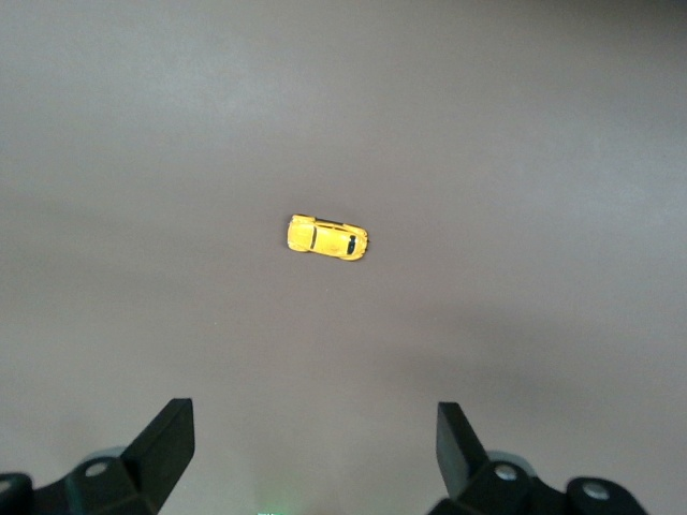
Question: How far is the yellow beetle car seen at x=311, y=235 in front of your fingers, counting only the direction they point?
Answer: 15.3 in

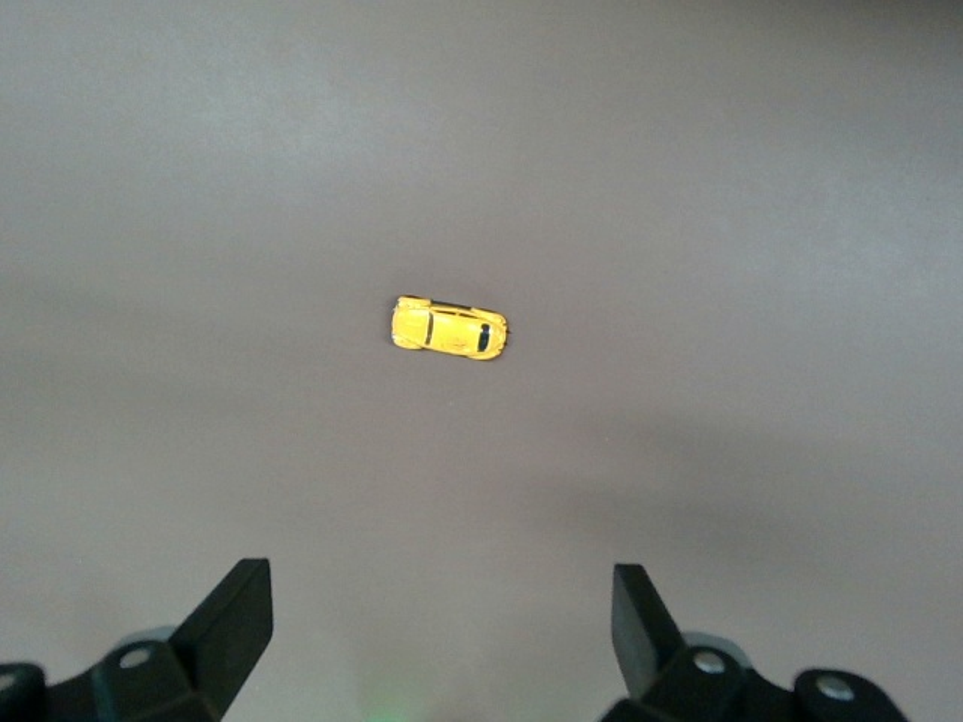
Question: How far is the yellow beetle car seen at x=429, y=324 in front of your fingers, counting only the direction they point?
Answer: 14.7 in

